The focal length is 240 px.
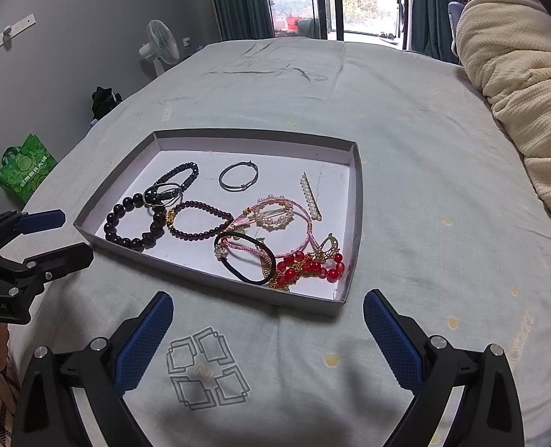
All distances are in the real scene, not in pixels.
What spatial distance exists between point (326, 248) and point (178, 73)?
0.753 m

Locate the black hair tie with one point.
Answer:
[244, 257]

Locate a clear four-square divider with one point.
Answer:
[207,368]

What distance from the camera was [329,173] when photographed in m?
0.268

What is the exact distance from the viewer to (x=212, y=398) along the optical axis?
0.135m

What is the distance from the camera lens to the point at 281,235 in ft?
0.726

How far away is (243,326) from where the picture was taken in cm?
17.3

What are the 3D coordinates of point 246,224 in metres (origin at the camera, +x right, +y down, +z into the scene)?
(-0.028, 0.001, 0.231)

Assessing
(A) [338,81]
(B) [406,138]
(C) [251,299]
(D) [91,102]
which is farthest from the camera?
(D) [91,102]

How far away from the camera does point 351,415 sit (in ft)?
0.400

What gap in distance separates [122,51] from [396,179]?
1.880 m

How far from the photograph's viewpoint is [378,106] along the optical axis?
36.6 cm

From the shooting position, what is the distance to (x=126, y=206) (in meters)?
0.250

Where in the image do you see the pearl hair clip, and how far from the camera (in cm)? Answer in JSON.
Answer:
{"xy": [310, 196], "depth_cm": 24.8}

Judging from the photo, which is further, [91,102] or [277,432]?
[91,102]

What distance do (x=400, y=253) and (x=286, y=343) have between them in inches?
5.08

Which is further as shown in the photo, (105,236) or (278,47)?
(278,47)

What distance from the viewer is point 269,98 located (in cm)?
40.6

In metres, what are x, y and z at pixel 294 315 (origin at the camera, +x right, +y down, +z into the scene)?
(0.015, 0.072, 0.176)

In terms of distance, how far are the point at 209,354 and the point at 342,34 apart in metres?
2.584
